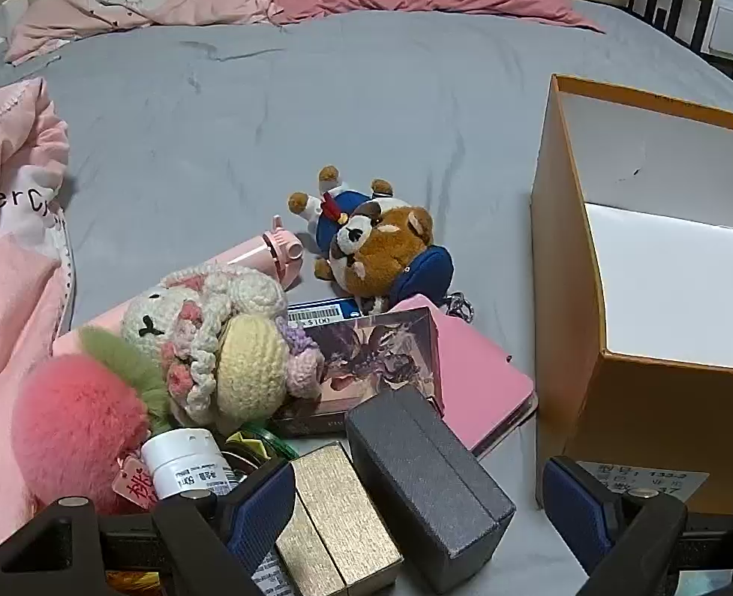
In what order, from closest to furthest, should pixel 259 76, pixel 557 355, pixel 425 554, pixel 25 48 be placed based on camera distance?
pixel 425 554 → pixel 557 355 → pixel 259 76 → pixel 25 48

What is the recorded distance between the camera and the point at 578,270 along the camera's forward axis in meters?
0.23

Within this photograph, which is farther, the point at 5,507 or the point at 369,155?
the point at 369,155

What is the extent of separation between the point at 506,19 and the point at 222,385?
967 mm

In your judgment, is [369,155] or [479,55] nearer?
[369,155]

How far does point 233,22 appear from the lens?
3.027 feet

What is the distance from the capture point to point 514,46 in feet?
2.66

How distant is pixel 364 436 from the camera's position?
21.9 cm

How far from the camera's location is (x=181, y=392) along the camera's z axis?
25.0cm

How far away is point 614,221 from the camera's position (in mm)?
425

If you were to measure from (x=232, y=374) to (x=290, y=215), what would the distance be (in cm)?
21.8

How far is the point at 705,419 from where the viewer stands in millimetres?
182

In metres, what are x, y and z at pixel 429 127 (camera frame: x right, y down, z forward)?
(0.064, -0.180, 0.564)

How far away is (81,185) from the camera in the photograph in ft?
1.63

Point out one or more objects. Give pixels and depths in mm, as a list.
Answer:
- grey bed (270, 97): 640 mm
- dark grey box (431, 483): 204 mm
- white bottle (187, 461): 221 mm
- bear plush (383, 251): 337 mm
- gold box (337, 525): 210 mm
- crocheted doll (217, 352): 259 mm

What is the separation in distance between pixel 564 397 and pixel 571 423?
2.0cm

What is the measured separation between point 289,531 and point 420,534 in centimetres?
5.3

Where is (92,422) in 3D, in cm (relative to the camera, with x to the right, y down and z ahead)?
(-12.9, 5.6, 23.3)
